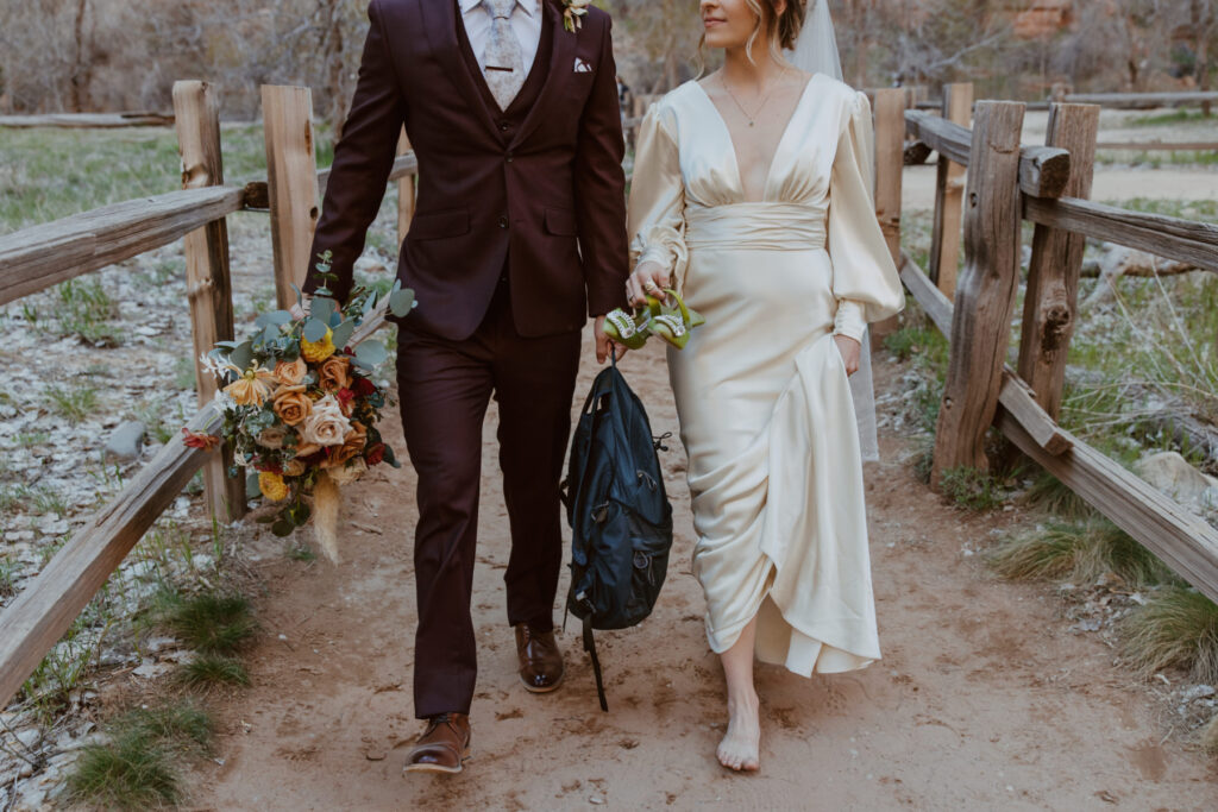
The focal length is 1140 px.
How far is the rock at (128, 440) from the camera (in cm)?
515.6
